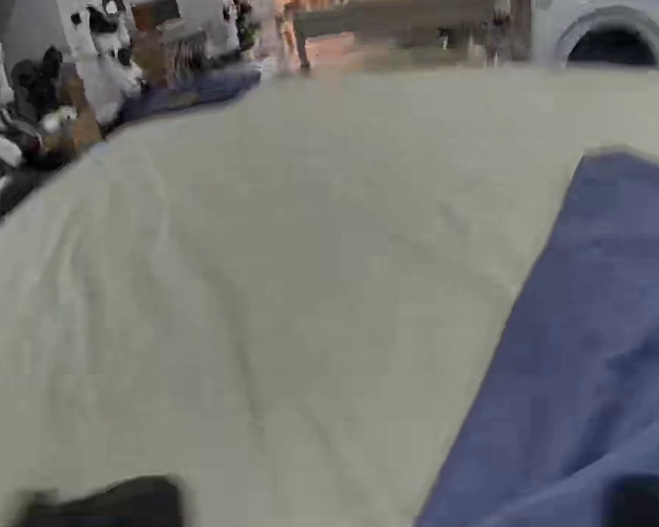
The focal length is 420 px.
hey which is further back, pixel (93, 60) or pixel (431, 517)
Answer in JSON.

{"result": "pixel (93, 60)"}

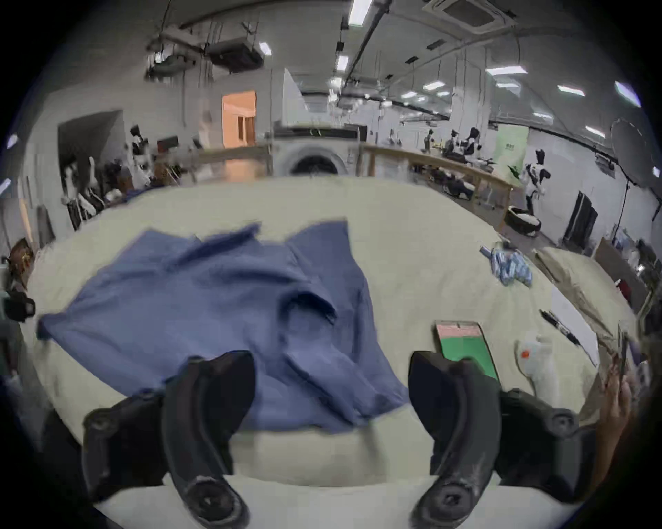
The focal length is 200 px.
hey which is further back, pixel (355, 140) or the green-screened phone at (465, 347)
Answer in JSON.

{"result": "pixel (355, 140)"}

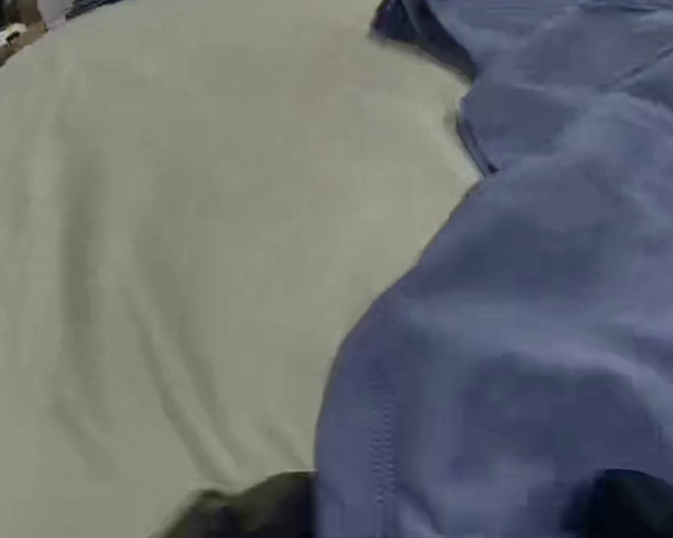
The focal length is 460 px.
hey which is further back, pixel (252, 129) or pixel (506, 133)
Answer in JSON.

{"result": "pixel (252, 129)"}

